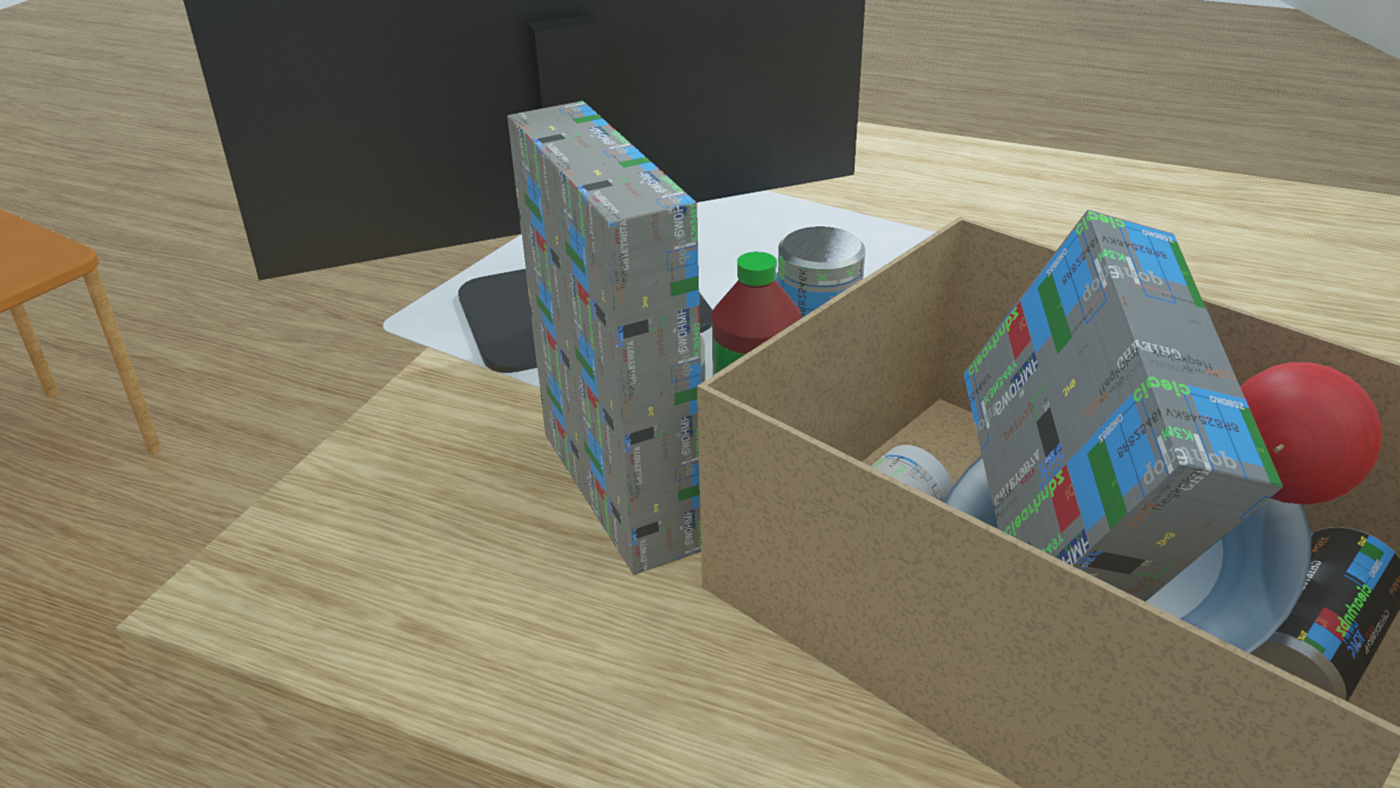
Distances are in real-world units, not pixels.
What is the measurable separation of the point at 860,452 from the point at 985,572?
0.30m

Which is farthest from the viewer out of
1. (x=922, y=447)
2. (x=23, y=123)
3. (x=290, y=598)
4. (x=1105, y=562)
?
(x=23, y=123)

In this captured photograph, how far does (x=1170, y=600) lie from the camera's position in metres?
0.70

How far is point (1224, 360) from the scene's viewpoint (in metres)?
0.64

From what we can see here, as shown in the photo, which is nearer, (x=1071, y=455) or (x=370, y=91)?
(x=1071, y=455)

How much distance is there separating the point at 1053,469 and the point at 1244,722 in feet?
0.59

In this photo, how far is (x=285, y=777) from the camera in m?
1.75

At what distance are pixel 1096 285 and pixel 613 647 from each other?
0.38m

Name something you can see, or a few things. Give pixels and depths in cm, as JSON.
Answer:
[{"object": "can", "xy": [1338, 611], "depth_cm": 67.6}, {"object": "box", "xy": [1116, 412], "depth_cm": 62.9}]

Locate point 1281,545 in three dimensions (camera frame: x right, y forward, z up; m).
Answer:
(0.344, 0.687, -0.090)

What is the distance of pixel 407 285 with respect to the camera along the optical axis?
117.40 inches

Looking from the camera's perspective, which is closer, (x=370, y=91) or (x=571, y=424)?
(x=571, y=424)

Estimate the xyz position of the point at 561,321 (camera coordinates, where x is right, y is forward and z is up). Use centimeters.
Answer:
(-9.7, 81.0, 5.1)

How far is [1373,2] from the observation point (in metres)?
4.30

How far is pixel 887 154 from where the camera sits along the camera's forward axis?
4.606 feet

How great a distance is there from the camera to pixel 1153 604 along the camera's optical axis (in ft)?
2.29

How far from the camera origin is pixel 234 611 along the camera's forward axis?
79.6 centimetres

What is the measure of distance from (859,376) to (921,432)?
0.12m
